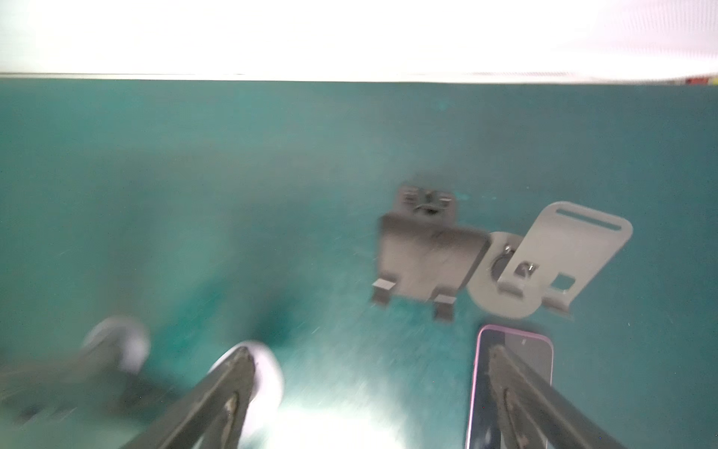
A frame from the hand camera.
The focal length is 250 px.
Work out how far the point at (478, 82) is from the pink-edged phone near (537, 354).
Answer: Around 29.5 cm.
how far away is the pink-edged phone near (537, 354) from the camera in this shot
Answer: That's 25.8 cm.
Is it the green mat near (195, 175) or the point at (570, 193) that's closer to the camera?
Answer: The point at (570, 193) is closer.
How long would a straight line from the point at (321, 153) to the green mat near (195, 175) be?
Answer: My estimate is 17.3 cm.
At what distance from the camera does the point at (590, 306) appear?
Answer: Close to 26.0 cm.
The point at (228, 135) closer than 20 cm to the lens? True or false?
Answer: false
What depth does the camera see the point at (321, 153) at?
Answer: Approximately 32.0 cm.
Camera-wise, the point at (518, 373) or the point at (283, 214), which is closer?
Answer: I'd say the point at (518, 373).
